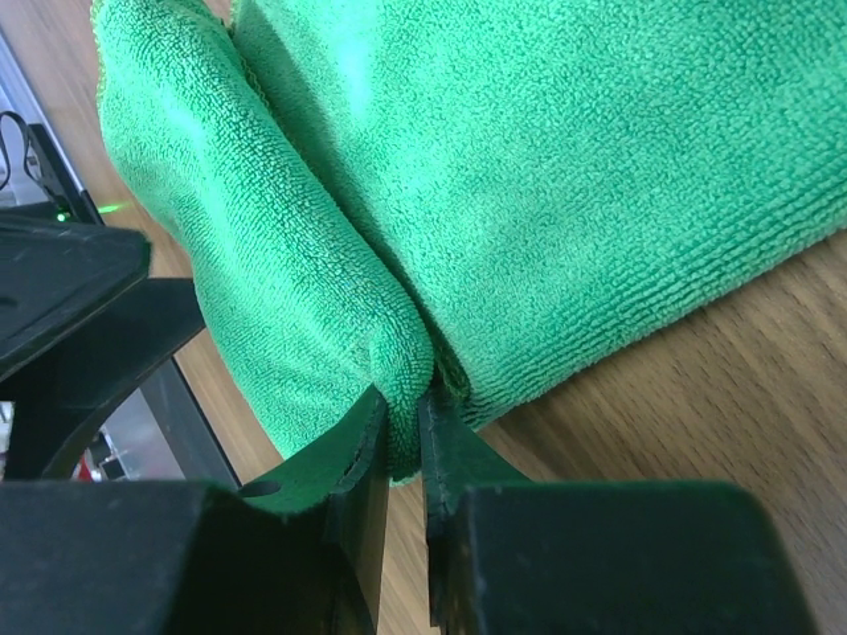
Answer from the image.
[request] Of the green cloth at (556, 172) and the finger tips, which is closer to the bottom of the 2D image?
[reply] The finger tips are closer to the bottom edge than the green cloth at (556, 172).
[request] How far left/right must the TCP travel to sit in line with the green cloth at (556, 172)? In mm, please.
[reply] It's 30 millimetres to the right.
